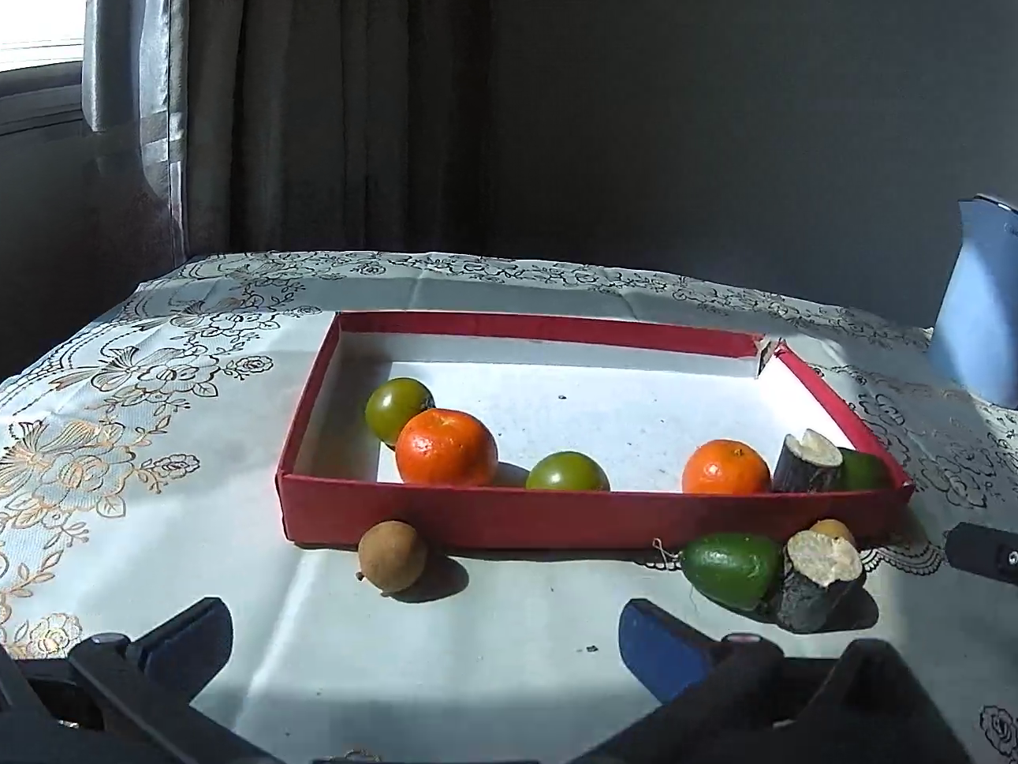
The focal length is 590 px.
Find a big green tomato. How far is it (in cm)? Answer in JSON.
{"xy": [567, 470], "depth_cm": 23.0}
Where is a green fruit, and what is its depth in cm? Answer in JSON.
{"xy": [733, 571], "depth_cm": 19.9}
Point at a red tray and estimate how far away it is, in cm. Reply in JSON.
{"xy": [632, 395], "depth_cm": 35.3}
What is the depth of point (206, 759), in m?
0.062
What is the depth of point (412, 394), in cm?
28.3
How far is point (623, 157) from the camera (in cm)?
112.8
